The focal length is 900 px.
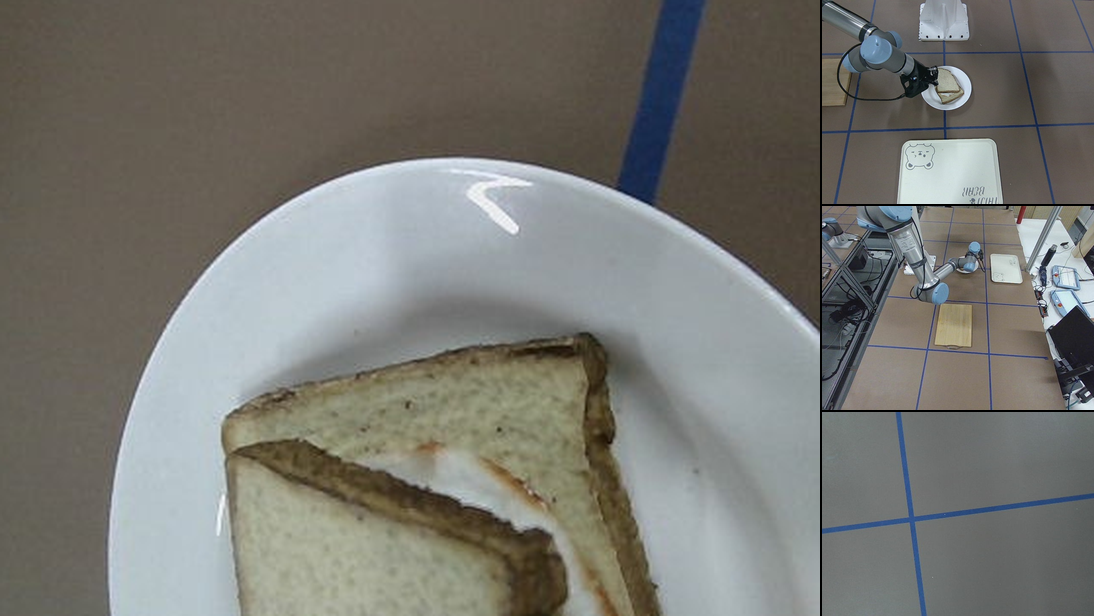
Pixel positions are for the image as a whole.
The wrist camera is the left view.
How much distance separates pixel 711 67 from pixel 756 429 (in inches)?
3.30

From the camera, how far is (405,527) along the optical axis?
0.173 meters

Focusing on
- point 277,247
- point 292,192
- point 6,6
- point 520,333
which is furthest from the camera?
point 6,6

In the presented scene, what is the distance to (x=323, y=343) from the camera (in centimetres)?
24.2

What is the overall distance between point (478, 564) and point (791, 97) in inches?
4.81

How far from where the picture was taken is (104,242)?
0.320 metres

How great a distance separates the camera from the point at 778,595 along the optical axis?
18.8 cm

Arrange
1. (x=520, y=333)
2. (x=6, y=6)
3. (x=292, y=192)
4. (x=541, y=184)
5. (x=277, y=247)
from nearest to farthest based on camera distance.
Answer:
1. (x=541, y=184)
2. (x=520, y=333)
3. (x=277, y=247)
4. (x=292, y=192)
5. (x=6, y=6)

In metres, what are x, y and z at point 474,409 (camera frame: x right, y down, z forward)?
(0.015, 0.024, 0.210)

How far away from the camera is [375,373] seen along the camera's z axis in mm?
226

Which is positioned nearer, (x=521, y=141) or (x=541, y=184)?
(x=541, y=184)

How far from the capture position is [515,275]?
20.8 cm

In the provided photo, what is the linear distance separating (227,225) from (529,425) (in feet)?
0.432

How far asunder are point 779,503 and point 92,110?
0.848 feet

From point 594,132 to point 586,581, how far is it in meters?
0.106

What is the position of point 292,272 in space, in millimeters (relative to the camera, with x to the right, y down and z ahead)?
(-31, -9, 238)

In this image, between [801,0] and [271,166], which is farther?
[271,166]

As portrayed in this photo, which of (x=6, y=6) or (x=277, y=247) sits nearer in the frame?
(x=277, y=247)

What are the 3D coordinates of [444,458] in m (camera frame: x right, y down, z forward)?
(0.008, 0.036, 0.214)

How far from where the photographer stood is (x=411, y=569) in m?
0.173

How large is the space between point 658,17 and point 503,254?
0.225 feet

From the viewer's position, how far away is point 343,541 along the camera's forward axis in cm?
18.6

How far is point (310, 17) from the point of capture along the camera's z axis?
0.269 metres
